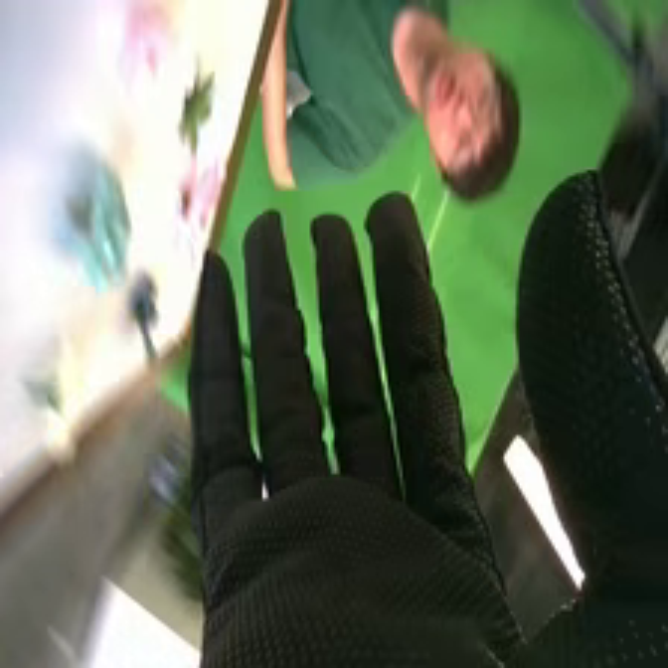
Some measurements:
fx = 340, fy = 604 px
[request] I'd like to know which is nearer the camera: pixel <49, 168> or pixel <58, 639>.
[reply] Pixel <49, 168>.
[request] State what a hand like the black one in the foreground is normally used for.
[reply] It is used for grasping and handling objects.
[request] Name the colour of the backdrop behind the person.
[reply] Bright green
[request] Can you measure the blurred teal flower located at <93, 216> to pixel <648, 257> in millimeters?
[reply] Around 3100 mm.
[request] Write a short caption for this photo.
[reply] Black robotic hand reaching out, person behind
